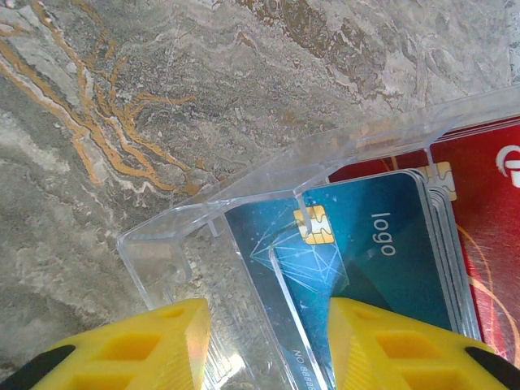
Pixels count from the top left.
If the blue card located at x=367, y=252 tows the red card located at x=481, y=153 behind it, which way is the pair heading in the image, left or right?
left
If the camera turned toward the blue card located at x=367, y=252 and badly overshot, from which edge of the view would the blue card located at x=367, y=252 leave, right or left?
left
